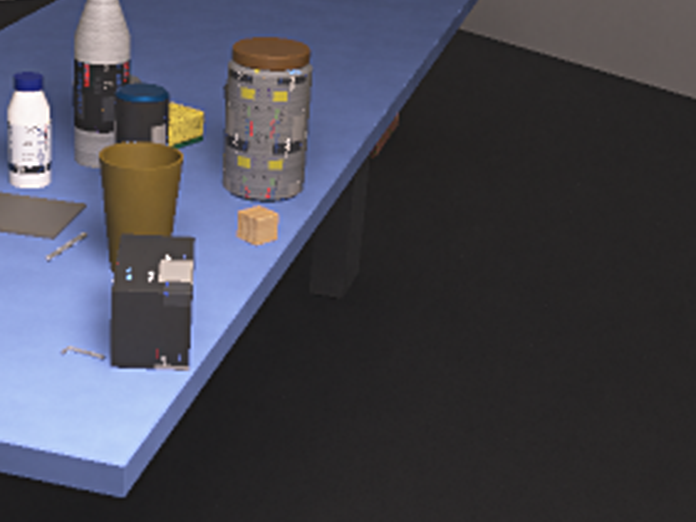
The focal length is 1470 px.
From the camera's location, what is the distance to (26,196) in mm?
1495

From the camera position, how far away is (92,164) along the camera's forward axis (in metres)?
1.598

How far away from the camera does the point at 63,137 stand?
5.538 ft

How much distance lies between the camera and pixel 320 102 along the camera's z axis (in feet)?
6.180

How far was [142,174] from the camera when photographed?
1.282 meters

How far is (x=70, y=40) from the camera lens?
2081 millimetres

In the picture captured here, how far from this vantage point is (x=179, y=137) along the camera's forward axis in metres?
1.672

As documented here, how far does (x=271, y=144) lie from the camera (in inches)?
59.44
